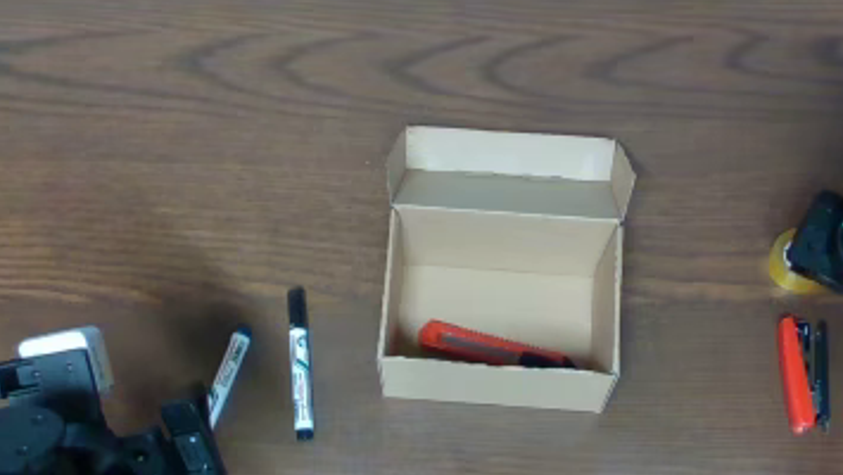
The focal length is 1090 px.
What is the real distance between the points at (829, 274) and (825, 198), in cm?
6.3
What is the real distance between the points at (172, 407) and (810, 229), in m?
0.530
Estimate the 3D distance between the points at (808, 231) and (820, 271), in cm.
3.4
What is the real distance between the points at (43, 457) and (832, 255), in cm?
62.1
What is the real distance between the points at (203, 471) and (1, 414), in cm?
14.9
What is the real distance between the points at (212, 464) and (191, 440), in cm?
2.1
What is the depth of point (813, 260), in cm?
88.3
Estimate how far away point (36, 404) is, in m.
0.562
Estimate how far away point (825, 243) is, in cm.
88.4
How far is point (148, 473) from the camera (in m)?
0.655
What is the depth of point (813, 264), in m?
0.882
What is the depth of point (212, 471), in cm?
67.8
